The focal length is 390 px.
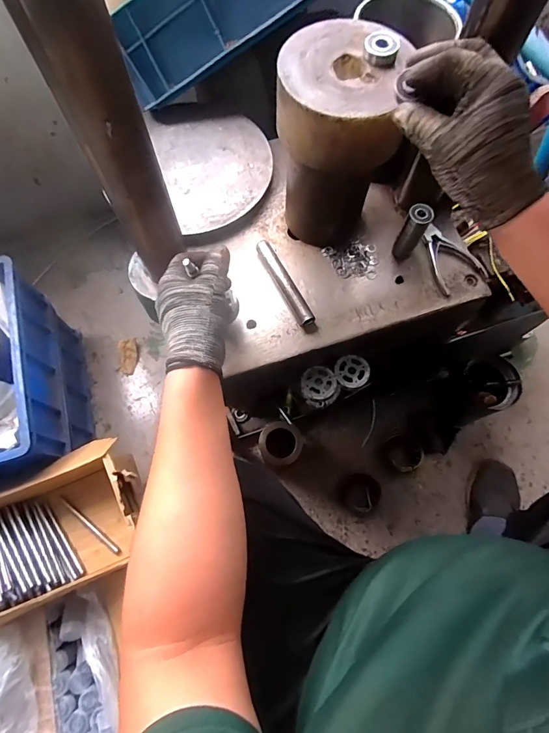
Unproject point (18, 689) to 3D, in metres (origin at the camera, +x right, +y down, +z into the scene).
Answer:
(-0.423, 0.534, 0.647)

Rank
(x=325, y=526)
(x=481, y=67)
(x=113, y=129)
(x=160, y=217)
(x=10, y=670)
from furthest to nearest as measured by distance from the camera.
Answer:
(x=325, y=526) → (x=10, y=670) → (x=160, y=217) → (x=113, y=129) → (x=481, y=67)

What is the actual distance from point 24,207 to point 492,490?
1.302 metres

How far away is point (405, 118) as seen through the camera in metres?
0.344

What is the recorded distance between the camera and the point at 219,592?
0.332m

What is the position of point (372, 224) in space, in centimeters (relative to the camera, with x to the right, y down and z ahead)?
(15.0, -21.7, 59.8)

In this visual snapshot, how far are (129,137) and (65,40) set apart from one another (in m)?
0.087

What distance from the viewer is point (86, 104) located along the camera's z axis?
31.5cm

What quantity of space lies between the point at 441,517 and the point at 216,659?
2.253ft

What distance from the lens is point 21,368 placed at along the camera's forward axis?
0.694m

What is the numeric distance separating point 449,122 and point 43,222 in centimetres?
104.2

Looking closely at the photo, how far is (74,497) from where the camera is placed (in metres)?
0.772

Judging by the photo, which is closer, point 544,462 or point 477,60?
point 477,60

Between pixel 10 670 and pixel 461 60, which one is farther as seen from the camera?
pixel 10 670

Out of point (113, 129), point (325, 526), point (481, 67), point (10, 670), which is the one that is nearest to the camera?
point (481, 67)

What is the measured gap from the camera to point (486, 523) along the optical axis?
2.531 ft

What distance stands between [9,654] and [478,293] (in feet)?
3.054

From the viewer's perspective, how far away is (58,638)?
69.1cm

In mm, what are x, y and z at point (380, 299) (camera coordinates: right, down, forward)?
(150, -95, 555)

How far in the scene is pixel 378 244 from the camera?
1.938 ft

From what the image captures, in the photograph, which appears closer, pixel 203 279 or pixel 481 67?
pixel 481 67

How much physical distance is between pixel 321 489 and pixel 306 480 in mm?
38

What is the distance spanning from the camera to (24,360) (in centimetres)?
72.1
